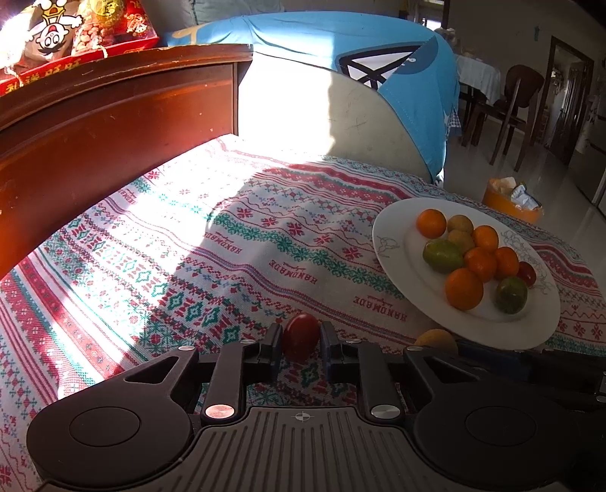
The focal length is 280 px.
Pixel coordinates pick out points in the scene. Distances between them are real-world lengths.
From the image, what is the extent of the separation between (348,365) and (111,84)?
325 mm

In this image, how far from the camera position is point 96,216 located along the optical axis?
9.24 inches

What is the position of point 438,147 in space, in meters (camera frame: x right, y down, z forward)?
(0.183, -0.155, 0.332)

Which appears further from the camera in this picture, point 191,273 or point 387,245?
point 387,245

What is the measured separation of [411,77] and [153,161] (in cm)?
34.4

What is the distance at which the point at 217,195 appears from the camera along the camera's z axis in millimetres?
287

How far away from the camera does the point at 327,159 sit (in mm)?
370

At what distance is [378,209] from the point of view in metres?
0.29

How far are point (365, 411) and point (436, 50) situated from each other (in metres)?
0.39

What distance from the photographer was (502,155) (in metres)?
1.88

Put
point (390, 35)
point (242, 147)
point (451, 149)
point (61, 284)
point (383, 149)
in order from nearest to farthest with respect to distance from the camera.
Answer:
1. point (61, 284)
2. point (390, 35)
3. point (383, 149)
4. point (242, 147)
5. point (451, 149)

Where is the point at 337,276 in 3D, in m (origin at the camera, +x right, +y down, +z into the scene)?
(0.026, 0.011, 0.220)

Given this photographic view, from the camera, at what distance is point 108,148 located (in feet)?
0.78

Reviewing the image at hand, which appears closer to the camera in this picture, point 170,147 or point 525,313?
point 525,313

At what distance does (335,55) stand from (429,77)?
129mm

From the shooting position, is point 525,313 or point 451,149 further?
point 451,149

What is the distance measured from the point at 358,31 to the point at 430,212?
0.853 feet

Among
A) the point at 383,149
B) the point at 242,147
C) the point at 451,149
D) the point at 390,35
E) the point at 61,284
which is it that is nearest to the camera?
the point at 61,284

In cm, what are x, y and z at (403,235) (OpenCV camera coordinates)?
(9.2, -2.4, 25.2)

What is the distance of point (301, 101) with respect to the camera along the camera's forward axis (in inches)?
14.66

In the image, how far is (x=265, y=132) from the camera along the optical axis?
1.398 feet

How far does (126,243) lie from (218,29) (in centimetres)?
40.1

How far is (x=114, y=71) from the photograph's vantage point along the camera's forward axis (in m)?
0.19
